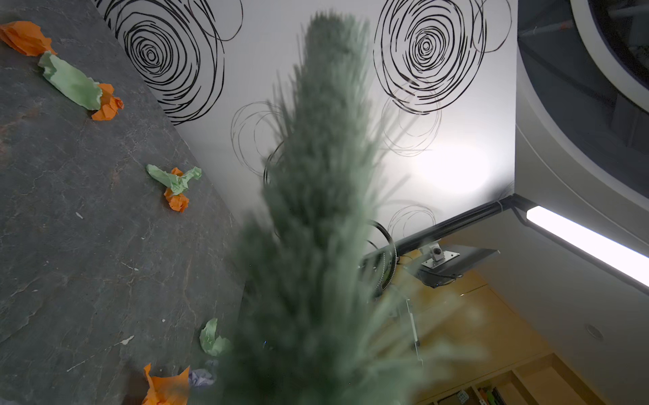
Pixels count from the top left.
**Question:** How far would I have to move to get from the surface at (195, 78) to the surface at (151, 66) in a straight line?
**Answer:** 9.8 centimetres

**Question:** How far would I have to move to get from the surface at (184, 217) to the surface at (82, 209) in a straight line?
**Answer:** 17.9 centimetres

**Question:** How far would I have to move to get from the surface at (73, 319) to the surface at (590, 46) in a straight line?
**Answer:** 236.0 centimetres

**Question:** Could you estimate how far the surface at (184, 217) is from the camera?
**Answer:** 45.5 centimetres

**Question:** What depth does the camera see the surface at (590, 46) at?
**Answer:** 133.8 centimetres

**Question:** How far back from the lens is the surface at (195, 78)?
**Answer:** 56.6 centimetres

